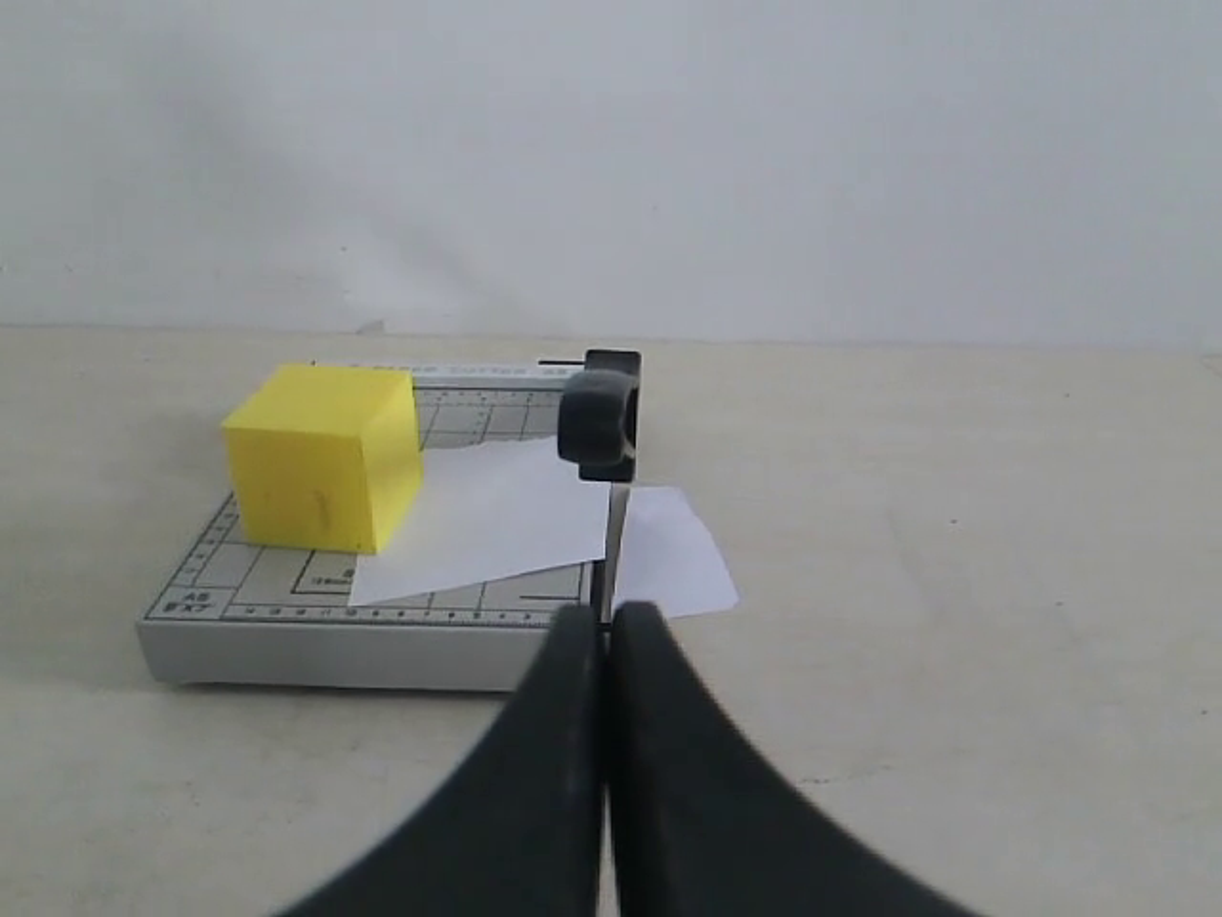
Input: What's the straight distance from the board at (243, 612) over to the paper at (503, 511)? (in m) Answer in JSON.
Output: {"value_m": 0.119}
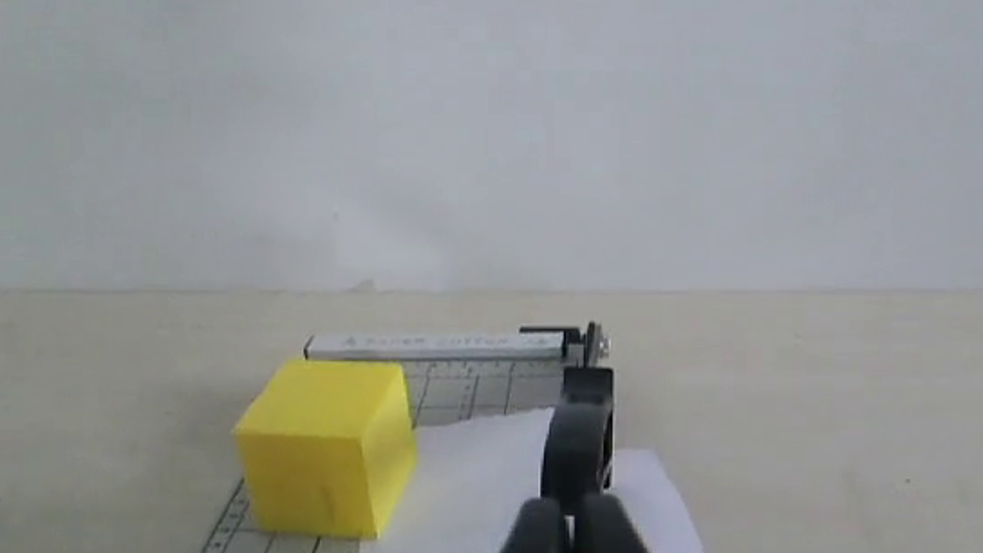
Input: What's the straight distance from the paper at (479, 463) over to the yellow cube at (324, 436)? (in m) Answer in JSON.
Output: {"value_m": 0.099}
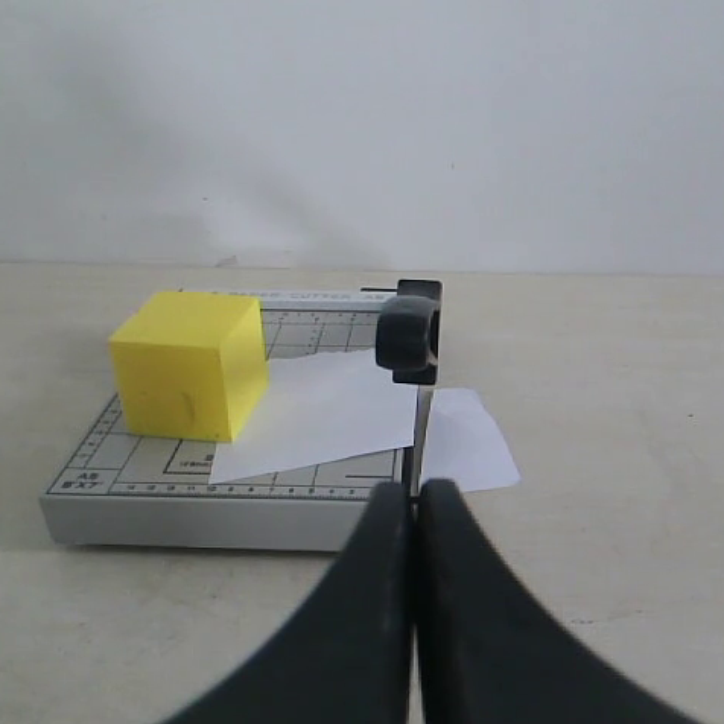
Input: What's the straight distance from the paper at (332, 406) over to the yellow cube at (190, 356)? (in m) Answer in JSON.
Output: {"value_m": 0.092}
